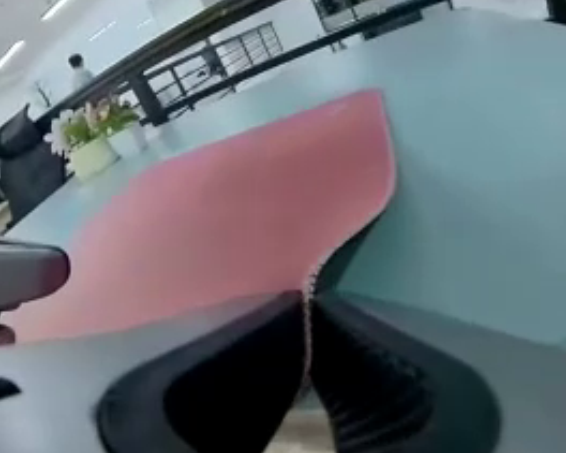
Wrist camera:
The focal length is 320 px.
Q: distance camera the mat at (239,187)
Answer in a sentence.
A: Seen from the camera, the mat at (239,187) lies at a depth of 32.0 cm.
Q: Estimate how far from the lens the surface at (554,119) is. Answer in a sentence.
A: The depth of the surface at (554,119) is 17.7 cm.
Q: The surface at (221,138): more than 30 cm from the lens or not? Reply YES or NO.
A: YES
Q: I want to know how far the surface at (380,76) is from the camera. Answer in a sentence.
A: As far as I can tell, the surface at (380,76) is 41.3 cm from the camera.
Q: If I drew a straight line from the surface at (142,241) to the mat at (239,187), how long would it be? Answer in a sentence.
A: The 3D distance between the surface at (142,241) and the mat at (239,187) comes to 11.3 cm.
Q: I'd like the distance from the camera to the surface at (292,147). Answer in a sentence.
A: The surface at (292,147) lies at roughly 34.5 cm from the camera.
